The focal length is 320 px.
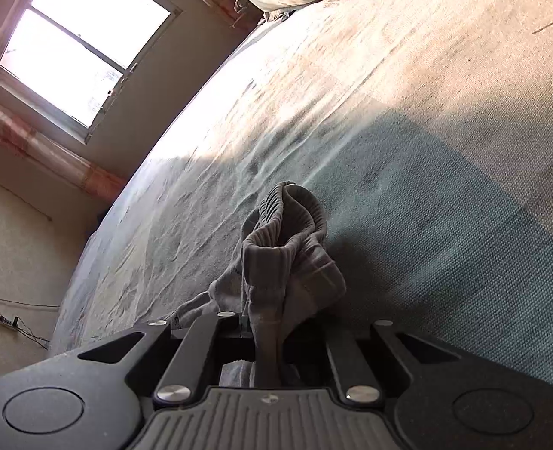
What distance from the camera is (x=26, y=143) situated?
2.06 metres

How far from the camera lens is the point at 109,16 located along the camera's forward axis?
6.242ft

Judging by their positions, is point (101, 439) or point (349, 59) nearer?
point (101, 439)

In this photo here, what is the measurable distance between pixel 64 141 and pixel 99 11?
1.17 metres

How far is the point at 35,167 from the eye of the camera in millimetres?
2262

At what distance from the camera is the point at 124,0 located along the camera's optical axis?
184.8cm

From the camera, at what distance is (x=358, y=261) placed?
159 millimetres

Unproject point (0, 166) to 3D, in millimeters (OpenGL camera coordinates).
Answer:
(-2488, 538, -2051)

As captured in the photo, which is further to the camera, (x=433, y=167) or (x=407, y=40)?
(x=407, y=40)

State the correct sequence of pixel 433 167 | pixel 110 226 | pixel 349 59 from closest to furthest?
1. pixel 433 167
2. pixel 349 59
3. pixel 110 226

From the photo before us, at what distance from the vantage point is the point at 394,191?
16.4cm

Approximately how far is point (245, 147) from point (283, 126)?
0.227 feet

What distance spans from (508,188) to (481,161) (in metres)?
0.02

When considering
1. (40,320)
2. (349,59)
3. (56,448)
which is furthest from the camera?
(40,320)

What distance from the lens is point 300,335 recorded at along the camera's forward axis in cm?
10.0

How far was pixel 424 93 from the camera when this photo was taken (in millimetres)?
181

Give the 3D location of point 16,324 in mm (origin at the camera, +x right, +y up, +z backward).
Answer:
(-1729, -663, -1534)

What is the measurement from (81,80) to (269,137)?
2.71 metres

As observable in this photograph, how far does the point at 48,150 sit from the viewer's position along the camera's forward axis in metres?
2.15

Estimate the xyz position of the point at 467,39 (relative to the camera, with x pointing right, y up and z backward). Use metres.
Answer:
(0.136, 0.131, -0.169)

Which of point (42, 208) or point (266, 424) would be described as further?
point (42, 208)

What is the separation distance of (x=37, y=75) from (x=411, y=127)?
3.12 m

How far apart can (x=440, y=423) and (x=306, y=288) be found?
2.65 inches
